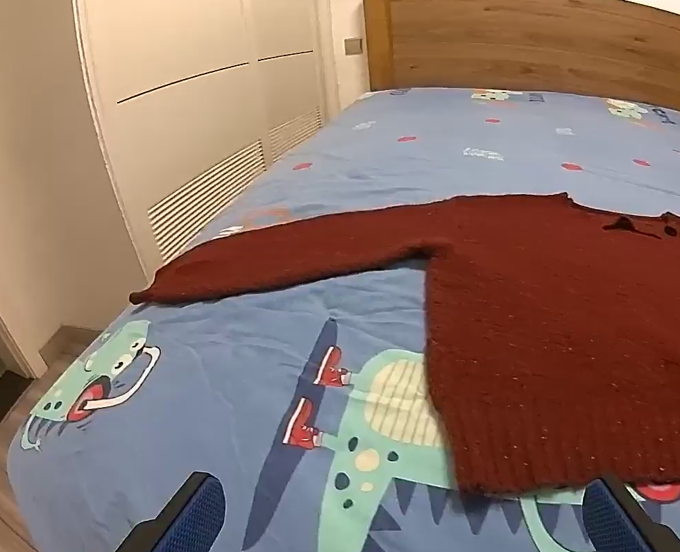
[request] More than 40 centimeters between the camera and the spot at (563,183)? (yes/no)
[reply] yes
[request] How far away from the viewer does the spot at (667,103) sit?
[reply] around 134.4 centimeters
[request] Which is farther out, the spot at (468,538) or the spot at (379,67)?
[reply] the spot at (379,67)
[request] how about the spot at (472,512), is it farther than 31 centimeters from the camera
(yes/no)
[reply] no
[request] Kindly provide the distance between the spot at (472,512) and the spot at (648,542).
[reply] around 20.1 centimeters
[request] What's the camera depth reading for the spot at (648,542)?
[reply] around 5.6 centimeters
